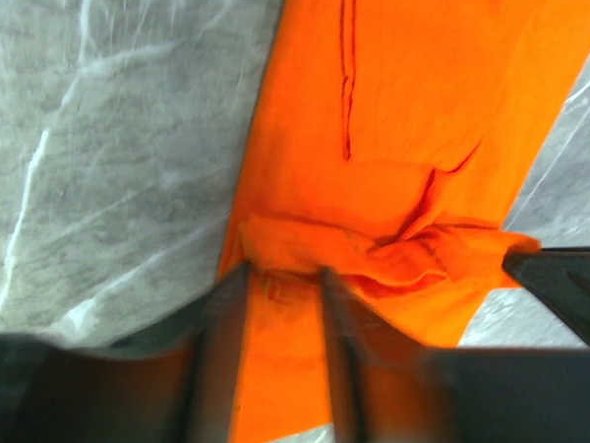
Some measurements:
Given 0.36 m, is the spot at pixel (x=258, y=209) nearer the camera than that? yes
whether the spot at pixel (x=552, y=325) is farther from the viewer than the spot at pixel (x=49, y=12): yes
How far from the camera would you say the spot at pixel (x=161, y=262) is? 0.16 m
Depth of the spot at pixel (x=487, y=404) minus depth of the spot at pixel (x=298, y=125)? -0.13 m
